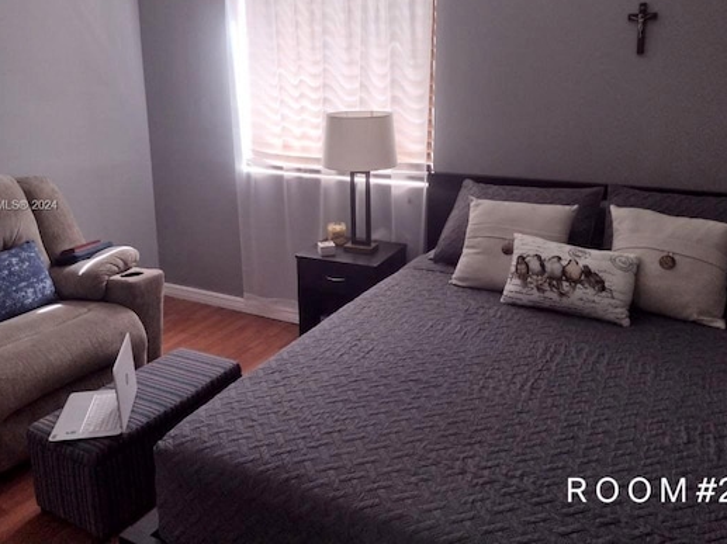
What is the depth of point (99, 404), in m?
2.047
